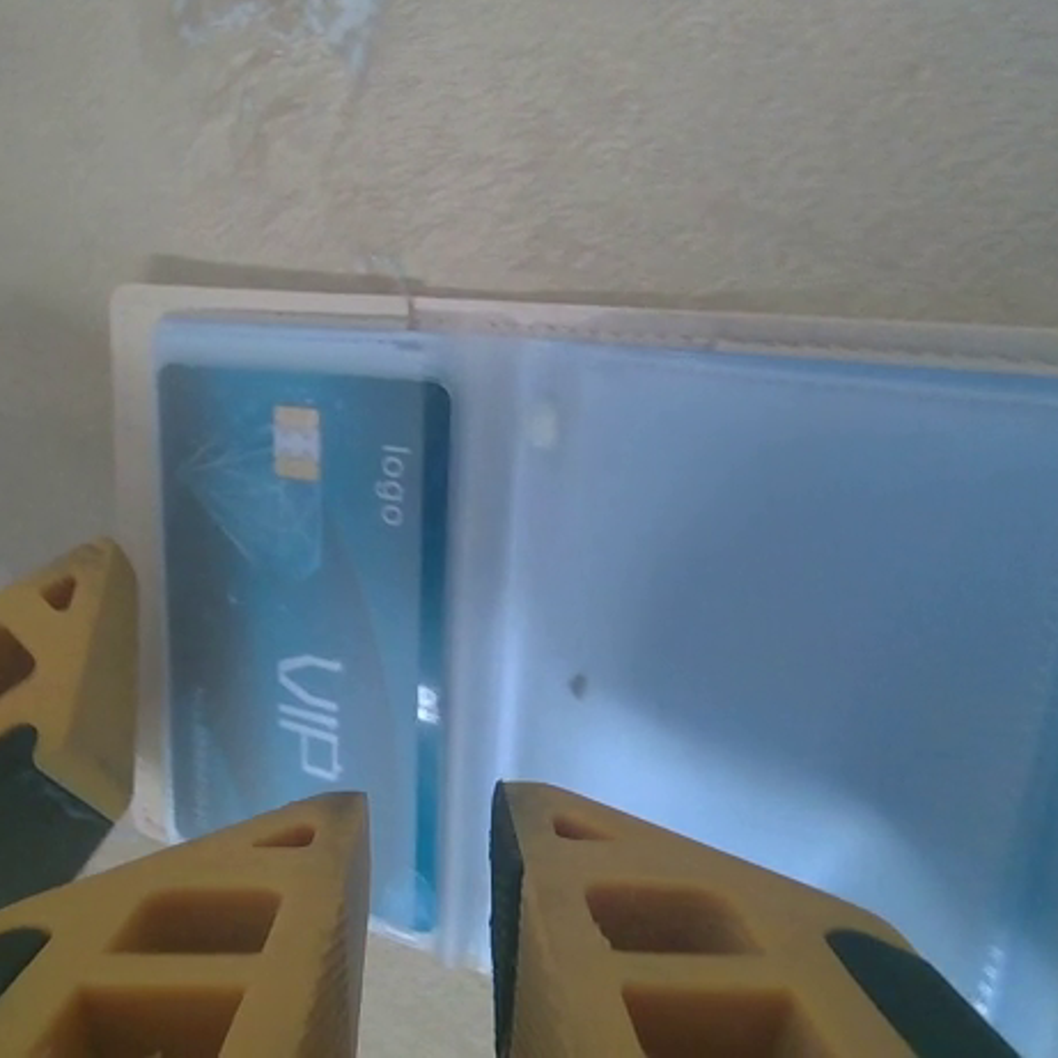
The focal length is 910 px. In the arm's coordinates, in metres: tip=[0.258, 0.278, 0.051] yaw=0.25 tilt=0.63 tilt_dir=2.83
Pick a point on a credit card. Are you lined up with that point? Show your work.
Credit card: at (304, 623)
Spot straight below the gripper: (581, 713)
Error right in the image ≈ -0.045 m
Error up in the image ≈ 0.007 m
Image right, in the arm's axes = (cos(yaw), sin(yaw)) = (cos(0.25), sin(0.25)) = (0.969, 0.247)
Image up, in the arm's axes = (-sin(yaw), cos(yaw)) = (-0.247, 0.969)
Move = error right * image right + error up * image up = -0.045 * (0.969, 0.247) + 0.007 * (-0.247, 0.969) = (-0.045, -0.004) m
Target = tip + move = (0.258, 0.278) + (-0.045, -0.004) = (0.213, 0.274) m
Length of the move = sqrt((-0.045)^2 + (-0.004)^2) = 0.045 m
Lined up (within 0.02 m)? 0.045 >= 0.02, so no
